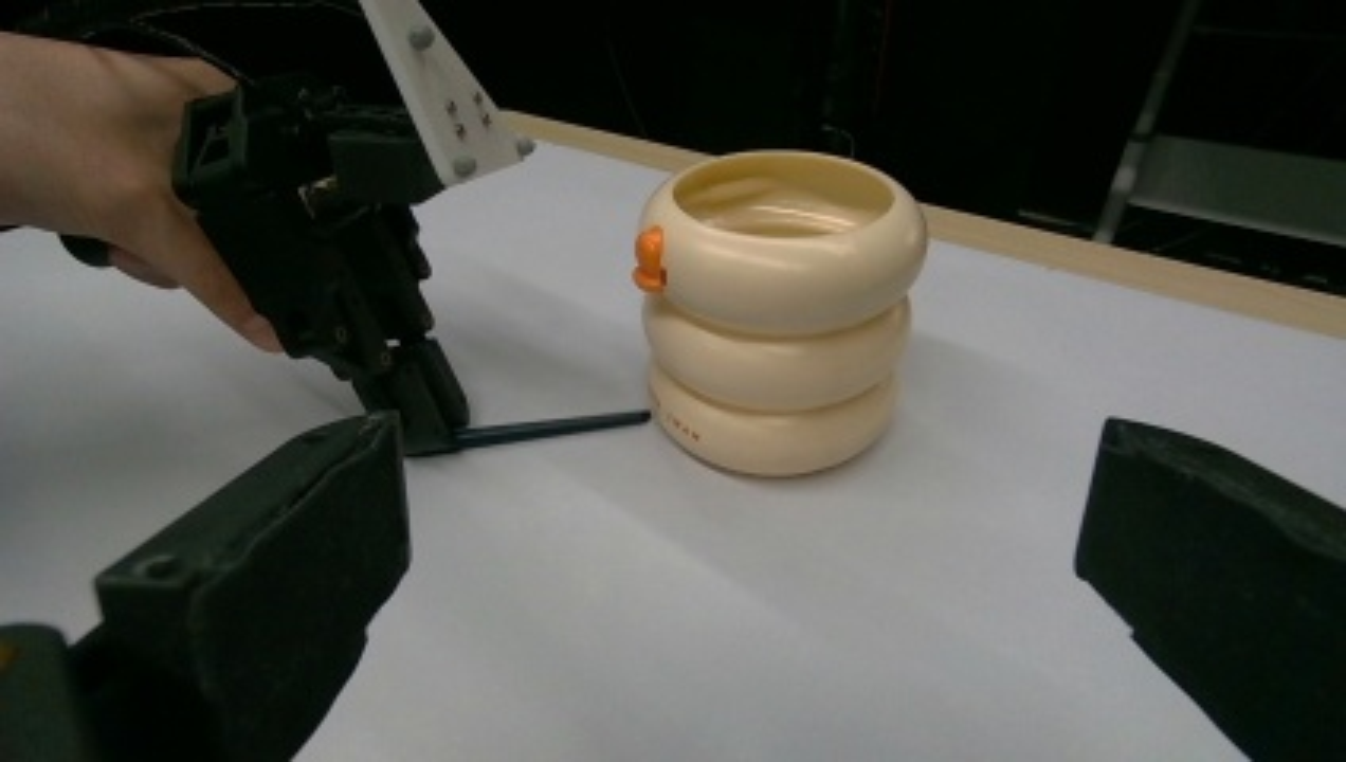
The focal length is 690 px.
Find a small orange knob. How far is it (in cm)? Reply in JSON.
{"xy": [652, 258], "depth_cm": 22.9}
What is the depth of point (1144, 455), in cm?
7.4
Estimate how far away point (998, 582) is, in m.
0.224
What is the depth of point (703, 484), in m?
0.267
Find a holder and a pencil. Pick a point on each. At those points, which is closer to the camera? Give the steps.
Holder: at (779, 319), depth ≈ 21.8 cm
Pencil: at (557, 427), depth ≈ 29.3 cm
Compare the depths: 21.8 < 29.3
Closer: holder
